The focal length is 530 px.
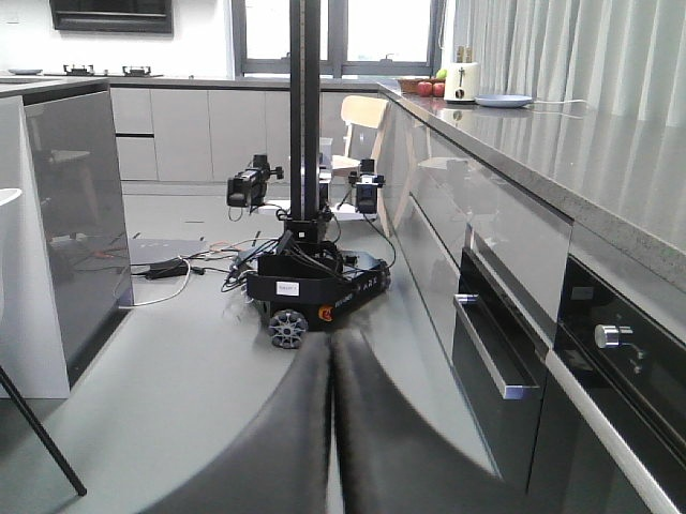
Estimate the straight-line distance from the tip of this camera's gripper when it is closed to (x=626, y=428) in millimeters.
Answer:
697

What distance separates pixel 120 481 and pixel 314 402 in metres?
1.482

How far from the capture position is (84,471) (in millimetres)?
1368

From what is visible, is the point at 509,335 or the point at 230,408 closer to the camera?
the point at 509,335

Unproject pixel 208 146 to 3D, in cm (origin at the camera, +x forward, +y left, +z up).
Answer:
(399.5, 92.0, 65.3)

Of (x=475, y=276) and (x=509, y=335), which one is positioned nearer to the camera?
(x=509, y=335)

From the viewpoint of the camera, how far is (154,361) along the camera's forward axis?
185.1 centimetres

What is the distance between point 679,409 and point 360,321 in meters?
1.595

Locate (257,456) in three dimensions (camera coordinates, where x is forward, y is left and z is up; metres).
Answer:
(0.070, 0.010, -0.029)

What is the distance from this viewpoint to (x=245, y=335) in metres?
2.022

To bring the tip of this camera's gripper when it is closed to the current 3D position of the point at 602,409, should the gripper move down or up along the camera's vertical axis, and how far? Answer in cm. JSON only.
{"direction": "down", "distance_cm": 20.9}

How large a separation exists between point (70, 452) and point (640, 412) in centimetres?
137.9

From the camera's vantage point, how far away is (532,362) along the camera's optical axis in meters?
1.010

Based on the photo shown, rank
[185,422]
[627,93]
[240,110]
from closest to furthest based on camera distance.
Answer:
1. [185,422]
2. [627,93]
3. [240,110]

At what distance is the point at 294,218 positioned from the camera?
2.154 metres

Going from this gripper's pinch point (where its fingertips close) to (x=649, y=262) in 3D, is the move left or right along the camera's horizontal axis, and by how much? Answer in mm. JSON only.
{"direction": "right", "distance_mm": 373}

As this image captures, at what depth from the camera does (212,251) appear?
289.1 centimetres

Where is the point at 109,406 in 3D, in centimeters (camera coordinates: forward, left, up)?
(161.5, 66.8, -52.6)

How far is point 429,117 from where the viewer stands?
6.148ft

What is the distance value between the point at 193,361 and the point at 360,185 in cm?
89.5

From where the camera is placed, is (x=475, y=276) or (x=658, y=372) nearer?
(x=658, y=372)

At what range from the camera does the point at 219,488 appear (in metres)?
0.062

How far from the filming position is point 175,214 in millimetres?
3550

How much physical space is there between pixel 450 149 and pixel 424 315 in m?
0.843

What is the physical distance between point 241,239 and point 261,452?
120.39 inches

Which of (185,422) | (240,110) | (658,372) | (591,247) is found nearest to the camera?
(658,372)

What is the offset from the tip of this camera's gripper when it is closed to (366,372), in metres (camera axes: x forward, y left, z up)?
(-0.025, -0.006, 0.005)
